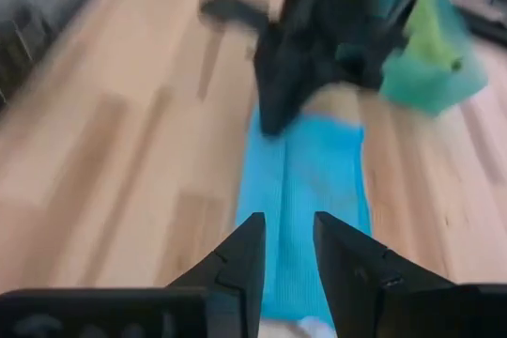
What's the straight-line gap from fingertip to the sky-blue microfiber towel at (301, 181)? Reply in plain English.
I'd put it at 17.7 cm.
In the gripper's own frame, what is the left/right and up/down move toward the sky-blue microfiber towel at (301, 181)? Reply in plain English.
Go 2.7 cm to the right and 5.4 cm down.
